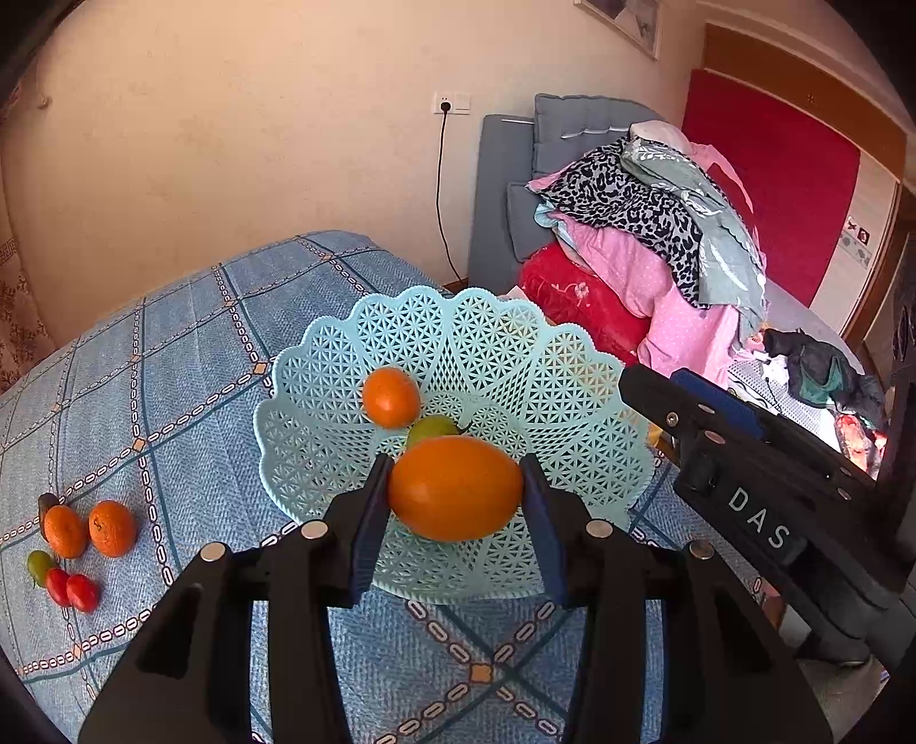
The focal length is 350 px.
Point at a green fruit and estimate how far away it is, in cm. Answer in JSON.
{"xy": [443, 424], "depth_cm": 20.2}
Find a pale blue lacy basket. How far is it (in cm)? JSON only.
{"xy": [529, 383], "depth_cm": 25.4}
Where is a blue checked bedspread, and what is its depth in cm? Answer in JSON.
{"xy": [170, 363], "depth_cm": 25.6}
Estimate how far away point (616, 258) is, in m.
1.077
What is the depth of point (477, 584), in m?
0.125
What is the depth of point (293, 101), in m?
0.722
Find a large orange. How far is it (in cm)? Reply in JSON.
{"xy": [453, 489], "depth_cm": 10.0}
